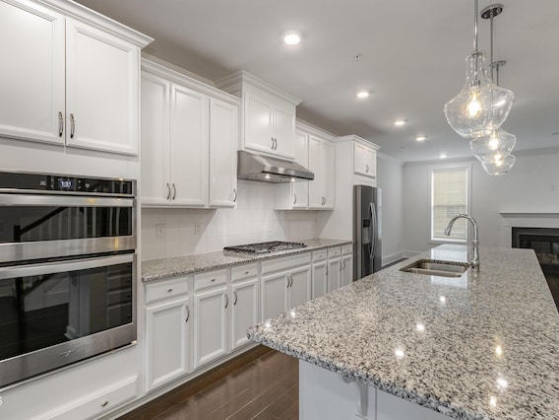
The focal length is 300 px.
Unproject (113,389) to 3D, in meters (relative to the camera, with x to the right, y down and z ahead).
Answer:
(-1.04, 1.13, 1.88)

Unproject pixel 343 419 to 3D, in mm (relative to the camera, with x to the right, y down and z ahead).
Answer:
(234, 756, 1070)

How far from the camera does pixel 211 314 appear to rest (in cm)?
246

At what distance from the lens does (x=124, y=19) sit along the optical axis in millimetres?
2144

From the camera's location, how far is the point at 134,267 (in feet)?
6.45

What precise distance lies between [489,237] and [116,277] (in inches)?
310

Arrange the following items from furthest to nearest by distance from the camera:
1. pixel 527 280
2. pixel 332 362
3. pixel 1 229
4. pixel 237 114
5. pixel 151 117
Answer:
pixel 237 114
pixel 151 117
pixel 527 280
pixel 1 229
pixel 332 362

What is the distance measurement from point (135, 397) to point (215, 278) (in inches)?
36.8

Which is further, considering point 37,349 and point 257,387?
point 257,387

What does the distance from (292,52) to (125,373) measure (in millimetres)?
2717

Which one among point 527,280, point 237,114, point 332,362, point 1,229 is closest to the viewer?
point 332,362

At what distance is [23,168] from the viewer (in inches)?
60.8

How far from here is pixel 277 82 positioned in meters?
3.14

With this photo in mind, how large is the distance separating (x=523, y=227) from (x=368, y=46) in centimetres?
643

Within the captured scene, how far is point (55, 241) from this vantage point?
163cm

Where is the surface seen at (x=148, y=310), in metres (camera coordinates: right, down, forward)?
(-0.90, 0.68, 2.05)

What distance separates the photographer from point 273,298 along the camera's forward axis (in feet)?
10.0

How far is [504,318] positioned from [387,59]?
2.31 m

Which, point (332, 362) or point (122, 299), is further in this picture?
point (122, 299)

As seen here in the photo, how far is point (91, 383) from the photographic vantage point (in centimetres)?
179

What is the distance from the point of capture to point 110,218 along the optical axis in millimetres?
1853

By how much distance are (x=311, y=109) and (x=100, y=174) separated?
114 inches

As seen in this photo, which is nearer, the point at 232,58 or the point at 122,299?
the point at 122,299
